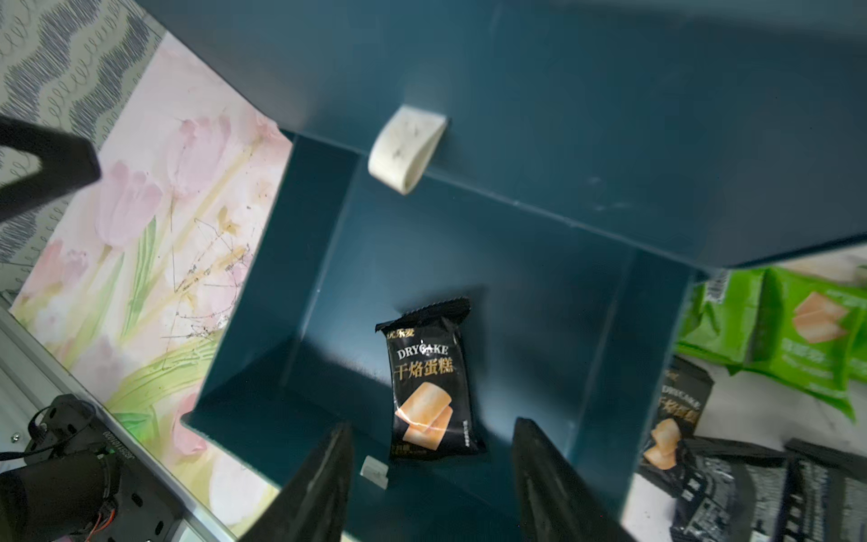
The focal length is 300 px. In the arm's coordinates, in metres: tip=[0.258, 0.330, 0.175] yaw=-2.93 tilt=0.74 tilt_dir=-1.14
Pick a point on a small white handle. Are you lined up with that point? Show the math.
Small white handle: pixel (407, 140)
Spot straight below the gripper: (456, 404)
Gap right in the image ≈ 0.001 m
Gap up in the image ≈ 0.073 m
Image right, in the arm's axes = (cos(yaw), sin(yaw)) = (cos(-2.93), sin(-2.93)) = (-0.978, -0.210)
Image up, in the arm's axes = (-sin(yaw), cos(yaw)) = (0.210, -0.978)
Move = gap right · image right + gap up · image up = 0.001 · (-0.978, -0.210) + 0.073 · (0.210, -0.978) = (0.014, -0.072) m
Target = tip + move = (0.258, 0.330) + (0.014, -0.072) = (0.272, 0.258) m
Distance to move = √(0.014² + (-0.072)²) = 0.073 m
Lined up (within 0.02 m)? 0.073 ≥ 0.02, so no
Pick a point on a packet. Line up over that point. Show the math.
Packet: pixel (431, 426)
Spot straight below the gripper: (456, 404)
Gap right in the image ≈ -0.013 m
Gap up in the image ≈ -0.011 m
Image right, in the arm's axes = (cos(yaw), sin(yaw)) = (cos(-2.93), sin(-2.93)) = (-0.978, -0.210)
Image up, in the arm's axes = (-sin(yaw), cos(yaw)) = (0.210, -0.978)
Move = gap right · image right + gap up · image up = -0.013 · (-0.978, -0.210) + (-0.011) · (0.210, -0.978) = (0.010, 0.013) m
Target = tip + move = (0.258, 0.330) + (0.010, 0.013) = (0.268, 0.343) m
Distance to move = √(0.010² + 0.013²) = 0.016 m
Lined up already (within 0.02 m)? 0.016 < 0.02, so yes
